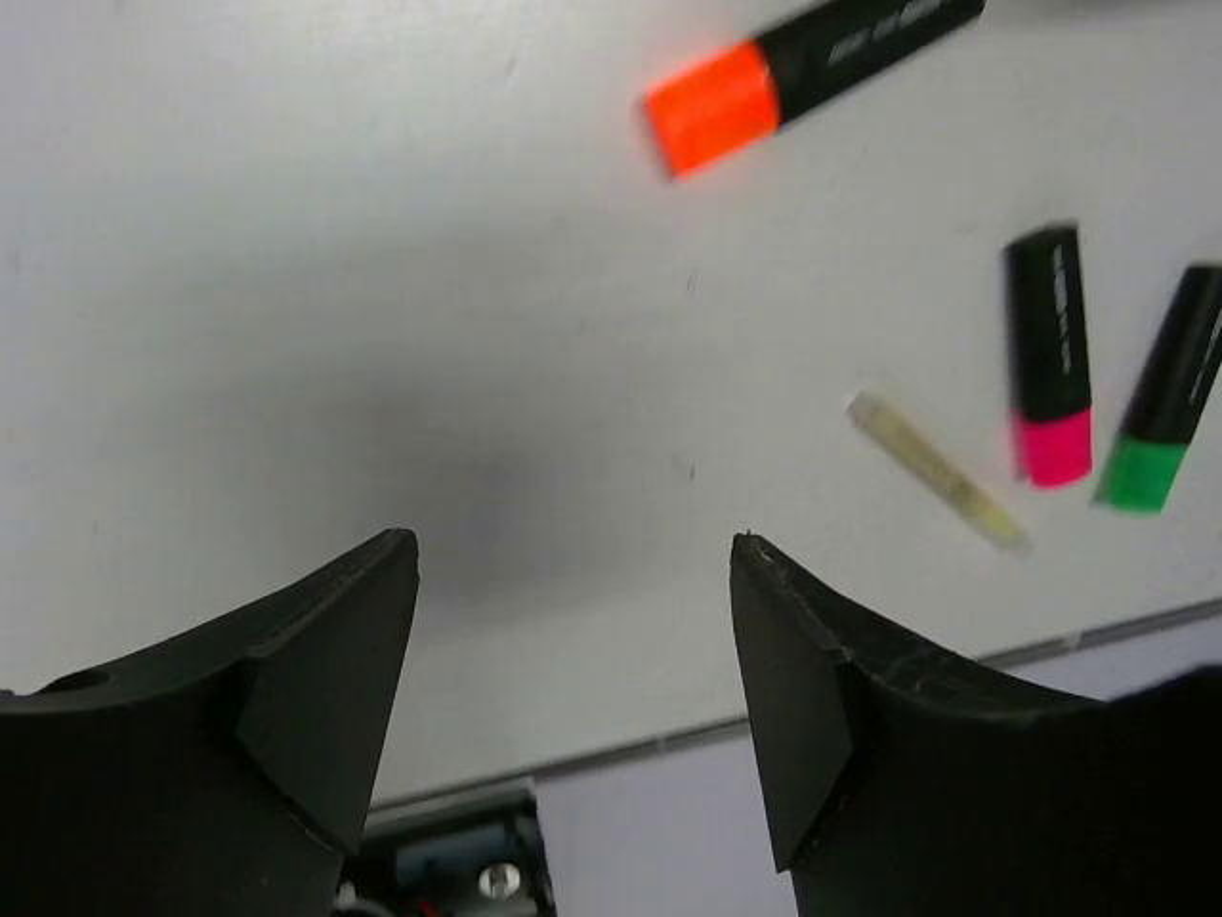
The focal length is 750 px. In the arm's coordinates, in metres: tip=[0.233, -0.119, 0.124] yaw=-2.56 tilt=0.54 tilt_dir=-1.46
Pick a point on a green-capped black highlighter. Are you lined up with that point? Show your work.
Green-capped black highlighter: pixel (1186, 358)
Spot straight below the gripper: (495, 384)
Gap right in the picture: about 0.273 m
Gap up in the picture: about -0.004 m
Picture right, in the arm's axes = (cos(yaw), sin(yaw)) = (cos(-2.56), sin(-2.56)) = (-0.836, -0.549)
Picture up, in the arm's axes = (-sin(yaw), cos(yaw)) = (0.549, -0.836)
Move = gap right * picture right + gap up * picture up = 0.273 * (-0.836, -0.549) + (-0.004) * (0.549, -0.836) = (-0.230, -0.147) m
New position = tip + move = (0.233, -0.119) + (-0.230, -0.147) = (0.003, -0.266) m
Distance to move = sqrt((-0.230)^2 + (-0.147)^2) = 0.273 m
Lined up (within 0.02 m)? 0.273 >= 0.02, so no
